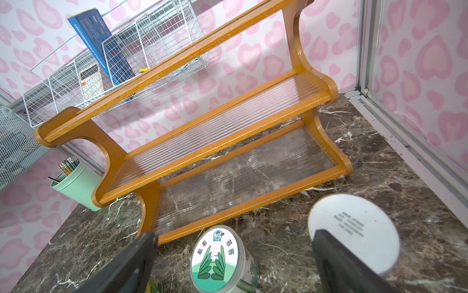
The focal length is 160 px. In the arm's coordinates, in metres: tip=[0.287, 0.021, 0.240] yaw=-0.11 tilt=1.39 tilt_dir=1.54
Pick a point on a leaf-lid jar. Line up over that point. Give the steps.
Leaf-lid jar: at (215, 256)
Where the gripper would land: below the image
Error right in the image: about -0.091 m
Error up in the image: about 0.054 m
Image right, in the arm's axes = (cos(yaw), sin(yaw)) = (cos(-0.11), sin(-0.11)) = (0.994, -0.110)
Image up, in the arm's axes = (-sin(yaw), cos(yaw)) = (0.110, 0.994)
Move = error right * image right + error up * image up = -0.091 * (0.994, -0.110) + 0.054 * (0.110, 0.994) = (-0.085, 0.064) m
Target = tip + move = (0.287, 0.021) + (-0.085, 0.064) = (0.202, 0.085) m
Distance to move = sqrt((-0.085)^2 + 0.064^2) = 0.106 m
Already lined up (within 0.02 m)? 0.106 >= 0.02, so no
